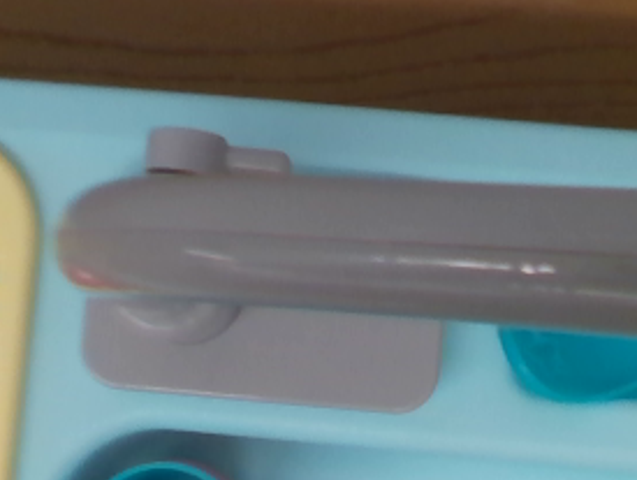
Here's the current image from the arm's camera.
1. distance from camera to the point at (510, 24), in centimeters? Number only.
45.1
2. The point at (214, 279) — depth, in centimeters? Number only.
18.4
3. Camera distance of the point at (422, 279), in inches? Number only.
6.7
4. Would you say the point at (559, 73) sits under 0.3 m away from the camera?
nope
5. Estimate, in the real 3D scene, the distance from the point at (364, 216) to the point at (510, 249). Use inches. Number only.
0.8
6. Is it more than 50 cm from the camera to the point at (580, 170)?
nope
